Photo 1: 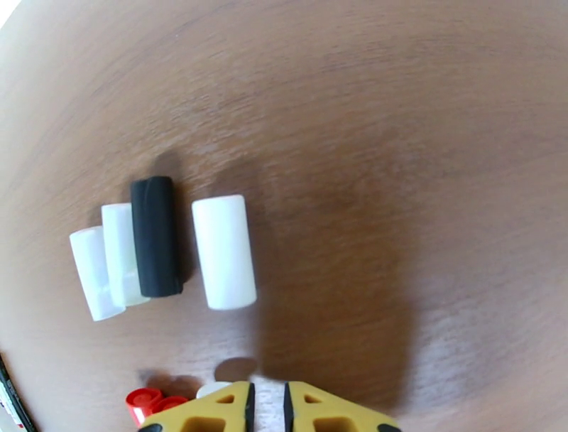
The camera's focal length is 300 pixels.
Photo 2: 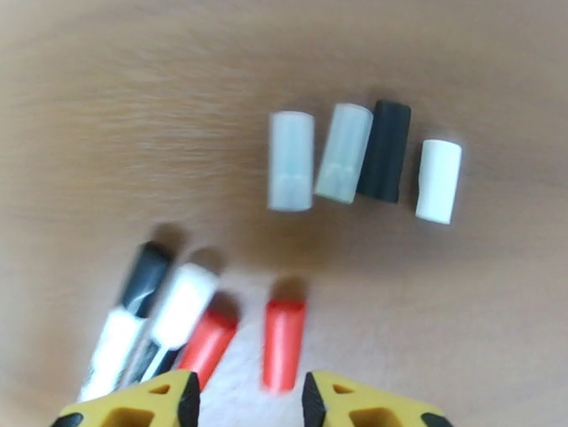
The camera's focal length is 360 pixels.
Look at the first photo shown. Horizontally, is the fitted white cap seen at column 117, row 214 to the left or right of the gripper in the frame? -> left
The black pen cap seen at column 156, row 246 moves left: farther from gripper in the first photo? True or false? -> true
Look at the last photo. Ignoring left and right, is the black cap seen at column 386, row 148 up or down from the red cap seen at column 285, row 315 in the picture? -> up
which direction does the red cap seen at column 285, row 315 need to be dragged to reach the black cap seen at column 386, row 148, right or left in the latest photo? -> right
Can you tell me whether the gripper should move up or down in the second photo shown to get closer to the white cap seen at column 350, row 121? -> up
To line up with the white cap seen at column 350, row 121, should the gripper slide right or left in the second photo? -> right
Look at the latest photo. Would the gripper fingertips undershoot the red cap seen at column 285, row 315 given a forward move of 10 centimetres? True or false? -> false
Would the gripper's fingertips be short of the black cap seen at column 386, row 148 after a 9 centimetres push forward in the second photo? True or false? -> false
